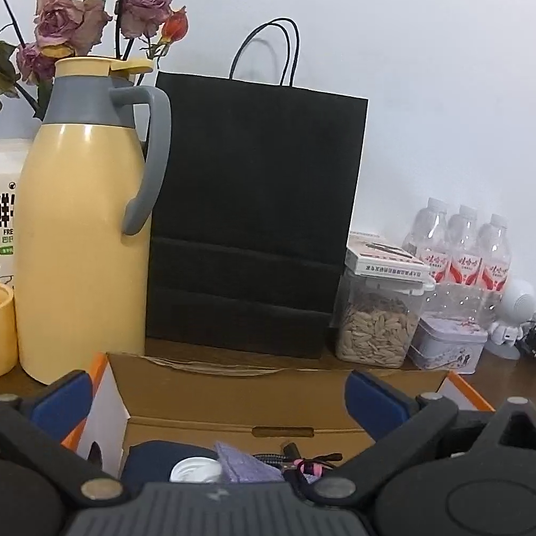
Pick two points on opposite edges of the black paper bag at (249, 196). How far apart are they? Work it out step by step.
Actual span ≈ 32.6 cm
Endpoints: (233, 348), (262, 84)
Span in pixels = √((262 - 233)² + (348 - 84)²) = 266 px
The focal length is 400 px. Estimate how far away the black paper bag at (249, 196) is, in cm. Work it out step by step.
Depth = focal length · actual span / span in pixels = 400 · 32.6 / 266 = 49.0 cm
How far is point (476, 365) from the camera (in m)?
0.508
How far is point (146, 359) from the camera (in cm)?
31.2
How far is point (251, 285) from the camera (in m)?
0.479
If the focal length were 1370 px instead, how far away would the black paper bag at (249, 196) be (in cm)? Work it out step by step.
Depth = focal length · actual span / span in pixels = 1370 · 32.6 / 266 = 167.9 cm
